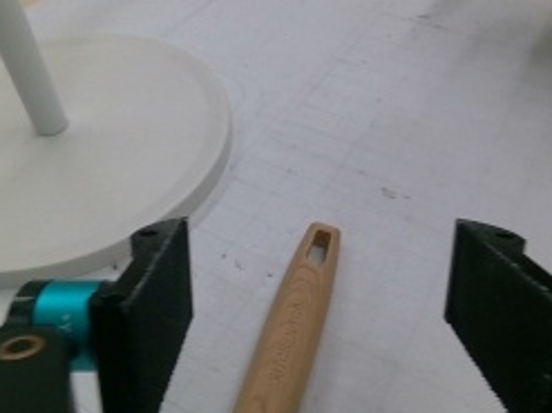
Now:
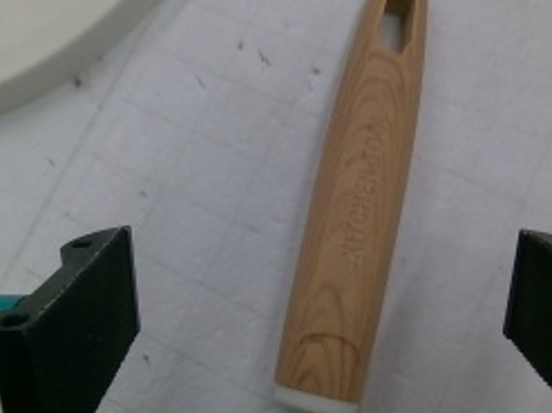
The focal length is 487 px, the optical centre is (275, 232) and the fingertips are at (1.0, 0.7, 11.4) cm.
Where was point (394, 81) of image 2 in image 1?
[313, 281]
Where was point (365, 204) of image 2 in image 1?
[287, 350]
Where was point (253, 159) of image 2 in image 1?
[222, 325]
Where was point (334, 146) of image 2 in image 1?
[272, 316]
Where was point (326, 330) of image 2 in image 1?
out of view
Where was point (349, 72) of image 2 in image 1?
[288, 275]
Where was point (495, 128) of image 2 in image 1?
[379, 319]
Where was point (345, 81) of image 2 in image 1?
[285, 280]
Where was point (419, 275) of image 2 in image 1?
[325, 409]
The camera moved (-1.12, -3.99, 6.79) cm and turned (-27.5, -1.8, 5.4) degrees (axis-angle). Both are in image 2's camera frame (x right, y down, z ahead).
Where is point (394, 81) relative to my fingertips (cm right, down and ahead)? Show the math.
In image 1: (313, 281)
Lens distortion: small
Corrected for the turn = (313, 281) rotated by (27.5, 1.8, -5.4) degrees = (325, 33)
Parallax in x = 325 - 394 = -69 px
Pixels from centre = 325 - 275 = 50 px
Depth = (focal length * move right - pixels from centre * move ahead) / parallax = (487 * (-1.12) - 50 * 6.79) / (-69) = (-545.44 - 339.5) / (-69) = -884.94 / (-69) = 12.8 cm
Right of the camera = (x - centre x) * depth / focal length = (394 - 275) * 12.8 / 487 = 3.1 cm
Down from the camera = (y - centre y) * depth / focal length = (81 - 232) * 12.8 / 487 = -4.0 cm
From the fingertips = (right, down, depth) - fingertips = (3.1, -4.0, 12.8) - (1.0, 0.7, 11.4) = (2.1, -4.7, 1.4) cm
Between the fingers? no
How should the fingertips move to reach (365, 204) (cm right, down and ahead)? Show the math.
In image 1: (287, 350)
Lens distortion: small
Corrected for the turn = (287, 350) rotated by (27.5, 1.8, -5.4) degrees = (302, 110)
Parallax in y = 110 - 204 = -94 px
Pixels from centre = 110 - 232 = -122 px
Depth = (focal length * move down - pixels from centre * move ahead) / parallax = (487 * (-3.99) - (-122) * 6.79) / (-94) = (-1943.13 - (-828.38)) / (-94) = -1114.75 / (-94) = 11.9 cm
Right of the camera = (x - centre x) * depth / focal length = (365 - 275) * 11.9 / 487 = 2.2 cm
Down from the camera = (y - centre y) * depth / focal length = (204 - 232) * 11.9 / 487 = -0.7 cm
From the fingertips = (right, down, depth) - fingertips = (2.2, -0.7, 11.9) - (1.0, 0.7, 11.4) = (1.2, -1.4, 0.5) cm
Between the fingers? maybe
